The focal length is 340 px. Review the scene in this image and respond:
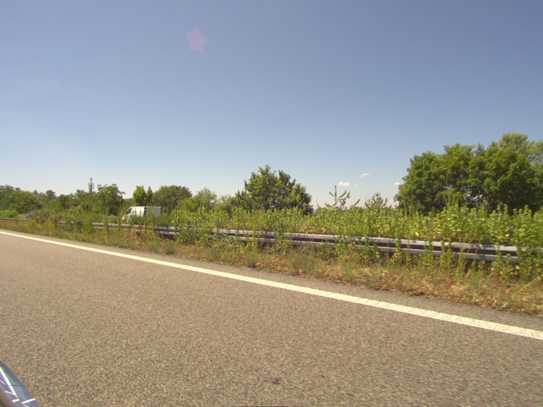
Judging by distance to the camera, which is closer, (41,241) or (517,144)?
(41,241)

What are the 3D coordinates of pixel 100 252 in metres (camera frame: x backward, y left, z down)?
(-11.38, 5.76, 1.59)

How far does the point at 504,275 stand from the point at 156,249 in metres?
9.53

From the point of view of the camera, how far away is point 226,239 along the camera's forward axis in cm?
1061

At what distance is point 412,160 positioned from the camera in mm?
31286

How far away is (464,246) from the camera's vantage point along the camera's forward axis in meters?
6.51

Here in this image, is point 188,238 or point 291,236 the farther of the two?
point 188,238

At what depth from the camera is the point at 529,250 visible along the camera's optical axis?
5.82 metres

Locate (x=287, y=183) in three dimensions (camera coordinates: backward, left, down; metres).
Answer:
(-46.29, -2.17, -2.62)

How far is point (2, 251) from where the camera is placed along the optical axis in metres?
11.8

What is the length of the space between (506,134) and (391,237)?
32.2m

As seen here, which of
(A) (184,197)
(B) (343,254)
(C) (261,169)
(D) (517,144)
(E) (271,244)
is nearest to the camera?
(B) (343,254)

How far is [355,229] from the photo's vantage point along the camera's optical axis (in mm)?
8104

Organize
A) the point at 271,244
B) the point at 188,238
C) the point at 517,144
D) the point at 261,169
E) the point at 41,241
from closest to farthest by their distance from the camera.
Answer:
the point at 271,244 → the point at 188,238 → the point at 41,241 → the point at 517,144 → the point at 261,169

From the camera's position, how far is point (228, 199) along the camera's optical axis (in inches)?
1898

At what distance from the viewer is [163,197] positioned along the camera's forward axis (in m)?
57.5

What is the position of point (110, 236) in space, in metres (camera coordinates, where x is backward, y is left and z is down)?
(-15.05, 7.16, 1.45)

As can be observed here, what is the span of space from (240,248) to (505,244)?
19.9ft

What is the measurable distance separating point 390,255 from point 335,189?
29931mm

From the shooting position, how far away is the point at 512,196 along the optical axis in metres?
25.9

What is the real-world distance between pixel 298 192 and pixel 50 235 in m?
30.3

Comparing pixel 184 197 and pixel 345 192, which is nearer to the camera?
pixel 345 192

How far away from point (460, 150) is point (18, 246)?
30501mm
